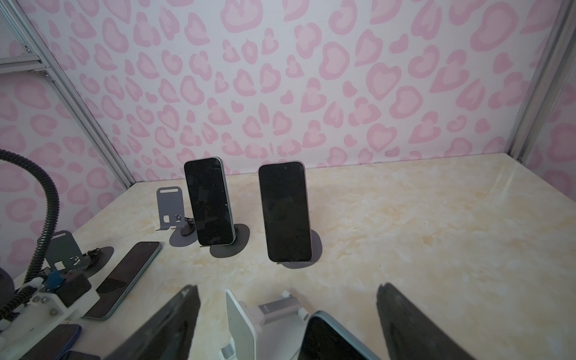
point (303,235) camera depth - 30 cm
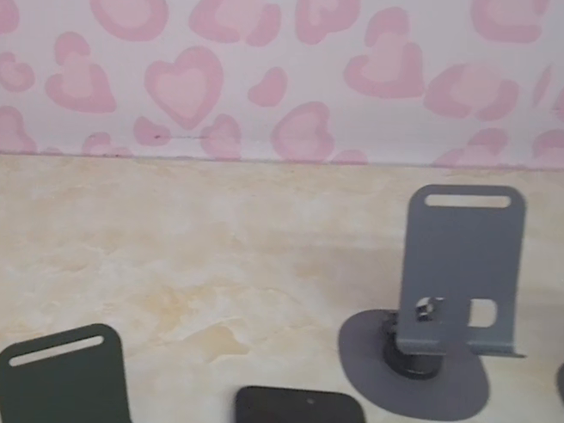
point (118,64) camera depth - 54 cm
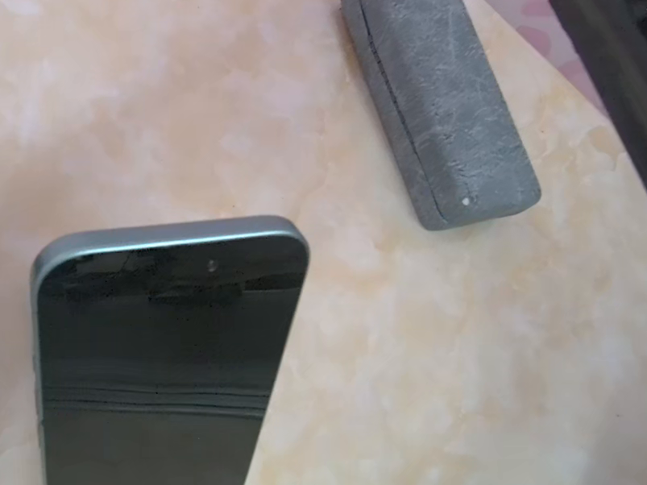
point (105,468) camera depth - 15 cm
